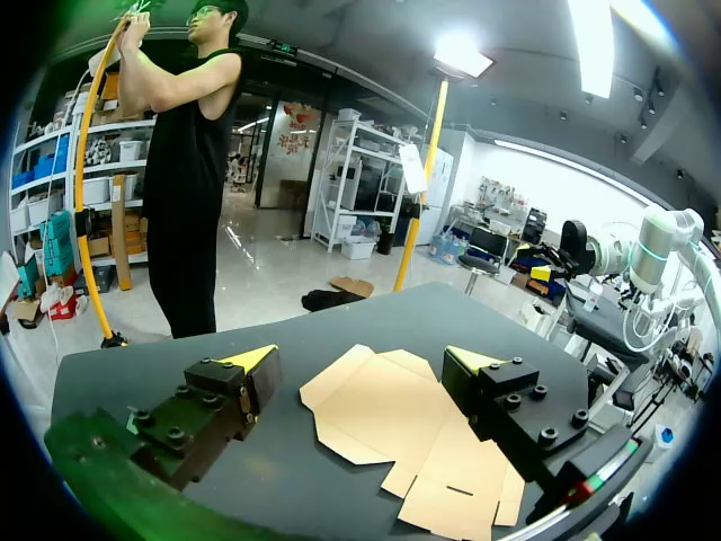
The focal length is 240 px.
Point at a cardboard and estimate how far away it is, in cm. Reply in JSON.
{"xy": [362, 287], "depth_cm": 238.7}
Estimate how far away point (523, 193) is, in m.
3.788
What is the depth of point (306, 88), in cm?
267.3
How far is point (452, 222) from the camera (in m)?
4.542
